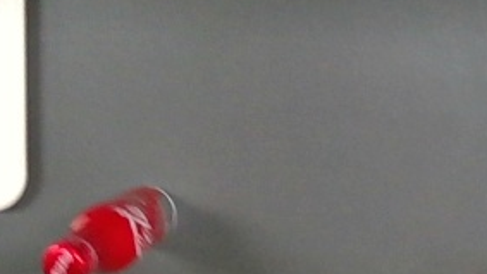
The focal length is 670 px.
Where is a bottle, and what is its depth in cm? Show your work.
Position in the image: (117, 230)
Edge pixels: (95, 205), (122, 269)
Apparent span = √((122 - 95)² + (269 - 205)²) = 69 px
Physical span ≈ 5.1 cm
Depth = focal length × physical span / apparent span = 670 × 5.1 / 69 = 49.5 cm
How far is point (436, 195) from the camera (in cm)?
57.9
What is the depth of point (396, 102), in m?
0.566
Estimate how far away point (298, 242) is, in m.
0.589
